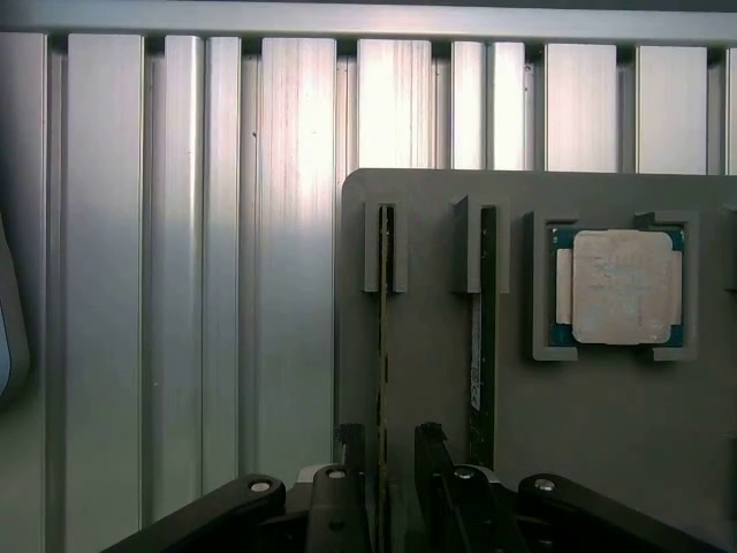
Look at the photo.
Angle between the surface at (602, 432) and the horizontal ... 1 deg
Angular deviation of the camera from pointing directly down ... 2 deg
